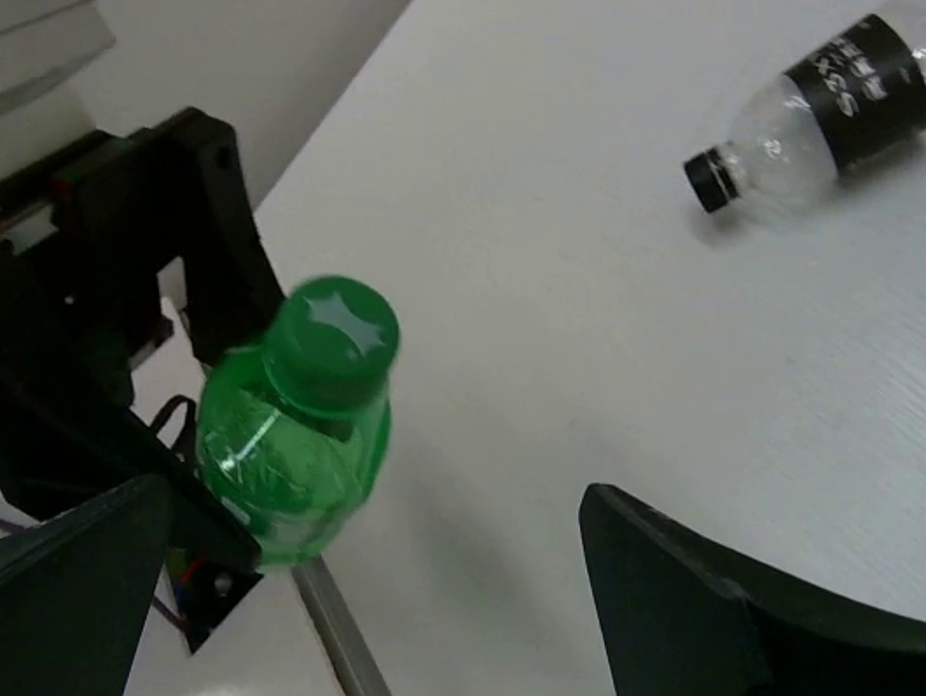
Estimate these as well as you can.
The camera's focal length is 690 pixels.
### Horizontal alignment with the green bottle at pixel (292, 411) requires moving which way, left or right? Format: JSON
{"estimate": "left"}

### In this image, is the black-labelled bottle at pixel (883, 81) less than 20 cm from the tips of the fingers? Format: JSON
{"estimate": false}

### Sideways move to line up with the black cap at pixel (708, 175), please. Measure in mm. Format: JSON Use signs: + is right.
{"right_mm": 167}

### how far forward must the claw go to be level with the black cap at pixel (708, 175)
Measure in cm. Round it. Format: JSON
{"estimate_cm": 25}

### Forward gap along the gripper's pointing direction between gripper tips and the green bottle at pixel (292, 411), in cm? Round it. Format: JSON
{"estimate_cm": 4}

